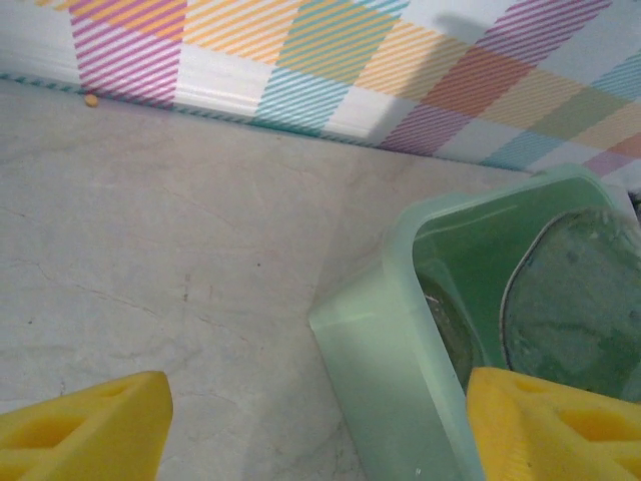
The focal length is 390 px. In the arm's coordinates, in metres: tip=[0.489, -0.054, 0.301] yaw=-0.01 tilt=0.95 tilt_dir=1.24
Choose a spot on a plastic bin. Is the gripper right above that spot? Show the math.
Plastic bin: pixel (395, 370)
Going straight down, the gripper lands at: (179, 411)
Gap right in the picture ≈ 0.124 m
Gap up in the picture ≈ 0.024 m
Picture right, in the arm's axes = (cos(yaw), sin(yaw)) = (cos(-0.01), sin(-0.01)) = (1.000, -0.010)
Picture up, in the arm's axes = (-sin(yaw), cos(yaw)) = (0.010, 1.000)
Move = gap right × picture right + gap up × picture up = 0.124 × (1.000, -0.010) + 0.024 × (0.010, 1.000) = (0.124, 0.023) m
New position = tip + move = (0.489, -0.054) + (0.124, 0.023) = (0.613, -0.031) m
Length of the move = √(0.124² + 0.023²) = 0.126 m
Lined up (within 0.02 m)? 0.126 ≥ 0.02, so no
